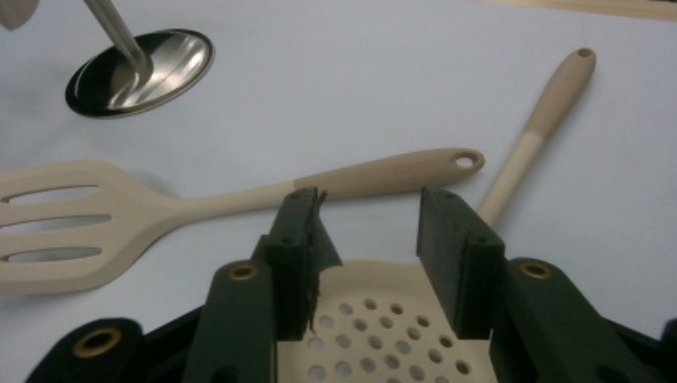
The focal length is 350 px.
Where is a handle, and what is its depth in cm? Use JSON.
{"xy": [570, 78], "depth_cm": 23.9}
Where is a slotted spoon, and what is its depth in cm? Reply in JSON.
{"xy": [144, 213], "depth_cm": 21.1}
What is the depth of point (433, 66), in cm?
29.4
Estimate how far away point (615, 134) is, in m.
0.223
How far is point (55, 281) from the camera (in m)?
0.192
